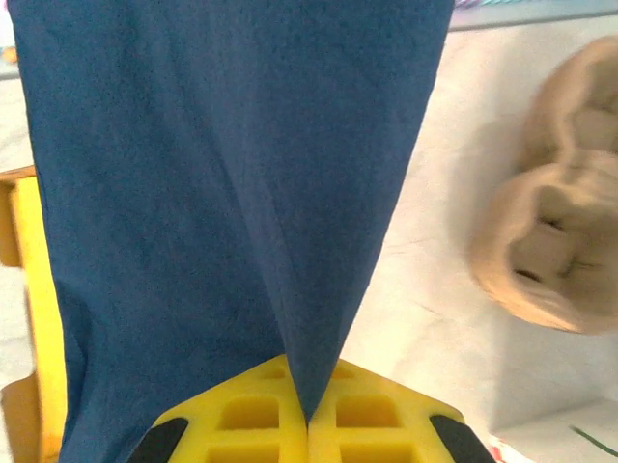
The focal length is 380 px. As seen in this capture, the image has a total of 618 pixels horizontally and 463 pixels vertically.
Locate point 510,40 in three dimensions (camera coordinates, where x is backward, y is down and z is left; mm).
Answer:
(-369, -190, -203)

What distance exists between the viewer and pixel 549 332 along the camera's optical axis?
32.6 centimetres

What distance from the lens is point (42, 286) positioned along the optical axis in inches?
10.90

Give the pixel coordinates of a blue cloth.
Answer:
(231,192)

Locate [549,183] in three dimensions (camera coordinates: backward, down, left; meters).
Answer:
(-0.259, -0.034, -0.170)

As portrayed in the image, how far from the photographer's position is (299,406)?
2.61 inches

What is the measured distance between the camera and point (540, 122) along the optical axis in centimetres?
28.2

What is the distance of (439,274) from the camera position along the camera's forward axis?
32.9 cm

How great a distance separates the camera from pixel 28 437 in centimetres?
25.2

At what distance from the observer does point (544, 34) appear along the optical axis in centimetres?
37.2

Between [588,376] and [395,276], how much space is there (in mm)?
186

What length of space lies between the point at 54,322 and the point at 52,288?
25 millimetres

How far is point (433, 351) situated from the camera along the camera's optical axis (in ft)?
1.045

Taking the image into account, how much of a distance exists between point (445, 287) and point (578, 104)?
0.170 metres

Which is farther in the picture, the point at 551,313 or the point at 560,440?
the point at 560,440

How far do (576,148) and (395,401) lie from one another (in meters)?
0.279

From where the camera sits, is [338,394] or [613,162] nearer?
[338,394]
